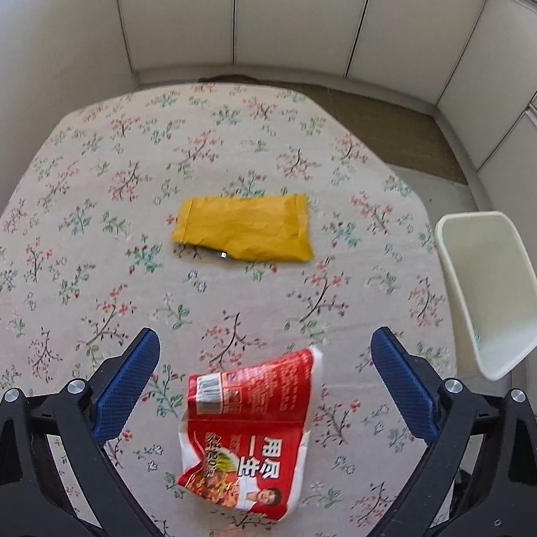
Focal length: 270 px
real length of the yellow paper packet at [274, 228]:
13.3 centimeters.
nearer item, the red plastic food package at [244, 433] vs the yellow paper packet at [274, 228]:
The red plastic food package.
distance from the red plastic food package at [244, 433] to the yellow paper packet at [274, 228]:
18.0 centimeters.
